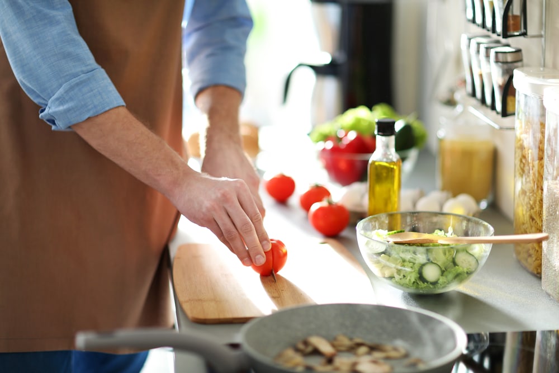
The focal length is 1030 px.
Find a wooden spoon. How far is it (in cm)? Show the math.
Pixel: (464, 240)
Opposite edges: (385, 237), (547, 237)
Size in pixels = 547 - 385 = 162 px
Actual size: about 26.6 cm
Depth = focal length * actual size / size in pixels = 1030 * 26.6 / 162 = 169.1 cm
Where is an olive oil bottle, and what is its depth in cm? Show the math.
Pixel: (384, 171)
Opposite edges: (382, 212), (386, 118)
Size in pixels = sqrt((386 - 382)^2 + (212 - 118)^2) = 94 px
Actual size: about 18.2 cm
Depth = focal length * actual size / size in pixels = 1030 * 18.2 / 94 = 199.4 cm
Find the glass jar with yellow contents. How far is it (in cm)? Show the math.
Pixel: (465, 156)
Opposite edges: (459, 106), (481, 208)
Size in pixels = sqrt((481 - 459)^2 + (208 - 106)^2) = 104 px
Actual size: about 23.2 cm
Depth = focal length * actual size / size in pixels = 1030 * 23.2 / 104 = 229.8 cm
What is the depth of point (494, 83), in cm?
200.0
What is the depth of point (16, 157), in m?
1.929
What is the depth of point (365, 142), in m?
2.538
